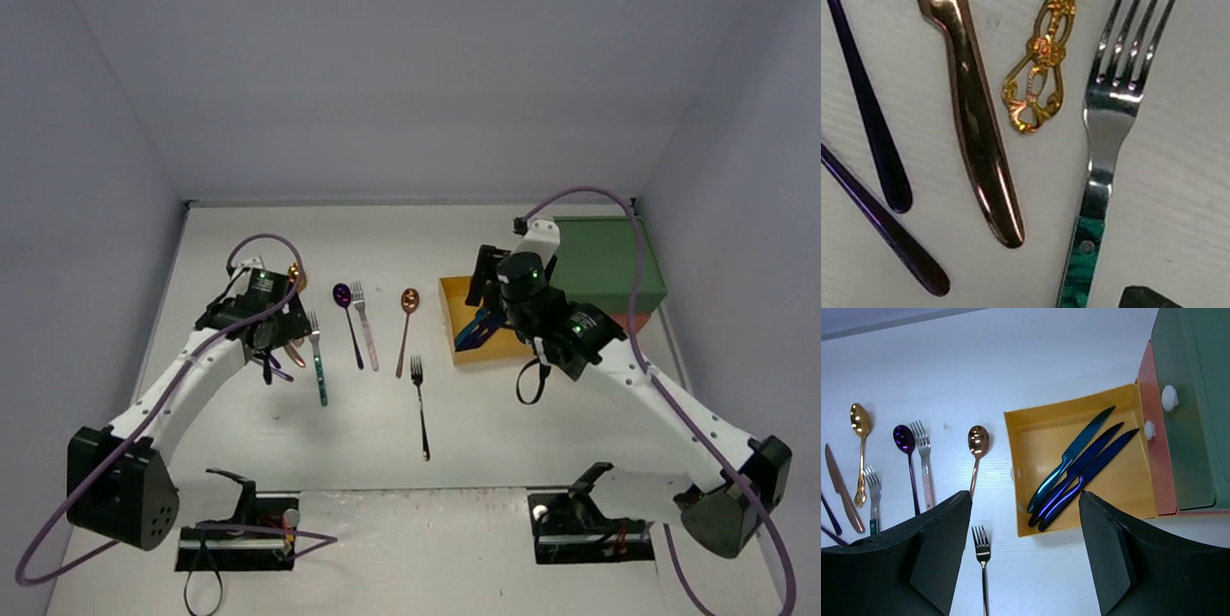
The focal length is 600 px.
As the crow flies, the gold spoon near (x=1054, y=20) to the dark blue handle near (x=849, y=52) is 8.4 cm.
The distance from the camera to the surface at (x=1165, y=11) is 25.8 cm.
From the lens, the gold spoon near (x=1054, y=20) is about 25.0 cm away.
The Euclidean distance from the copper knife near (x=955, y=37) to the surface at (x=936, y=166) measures 5.3 cm.
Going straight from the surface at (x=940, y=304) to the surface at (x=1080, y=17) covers 13.5 cm.
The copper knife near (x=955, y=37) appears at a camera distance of 24.3 cm.
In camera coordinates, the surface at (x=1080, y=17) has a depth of 25.4 cm.
